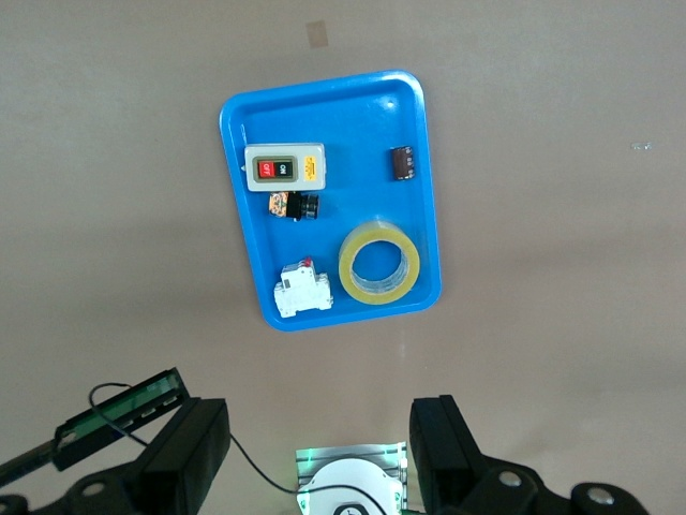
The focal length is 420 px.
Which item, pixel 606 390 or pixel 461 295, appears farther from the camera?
pixel 606 390

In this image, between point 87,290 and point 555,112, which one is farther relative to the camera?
point 87,290

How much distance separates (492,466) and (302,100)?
49.8cm

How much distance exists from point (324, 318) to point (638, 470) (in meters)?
0.672

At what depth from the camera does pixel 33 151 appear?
55.0 centimetres

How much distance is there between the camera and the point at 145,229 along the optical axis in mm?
588

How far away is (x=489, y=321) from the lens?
2.162 feet

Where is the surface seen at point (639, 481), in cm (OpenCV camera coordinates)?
(55.1, 41.1, 77.5)

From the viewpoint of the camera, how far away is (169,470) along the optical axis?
4.98 inches

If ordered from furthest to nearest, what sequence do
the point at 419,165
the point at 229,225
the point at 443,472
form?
the point at 229,225 → the point at 419,165 → the point at 443,472

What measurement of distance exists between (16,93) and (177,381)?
437mm

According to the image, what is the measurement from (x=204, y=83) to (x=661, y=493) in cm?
106.1

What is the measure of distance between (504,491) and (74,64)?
645mm

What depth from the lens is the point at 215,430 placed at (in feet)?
0.516

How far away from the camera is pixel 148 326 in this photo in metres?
0.633

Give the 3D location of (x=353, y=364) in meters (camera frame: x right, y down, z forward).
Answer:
(0.011, 0.165, 0.671)

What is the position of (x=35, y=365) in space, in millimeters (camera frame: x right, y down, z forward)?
(-486, 161, 645)

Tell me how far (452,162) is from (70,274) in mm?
575

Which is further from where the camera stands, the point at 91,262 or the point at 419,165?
the point at 91,262

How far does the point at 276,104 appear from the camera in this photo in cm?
53.4

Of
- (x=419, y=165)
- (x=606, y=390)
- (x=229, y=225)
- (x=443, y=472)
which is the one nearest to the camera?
(x=443, y=472)

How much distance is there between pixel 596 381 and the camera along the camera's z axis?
2.307 feet

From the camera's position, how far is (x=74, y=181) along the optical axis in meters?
0.564
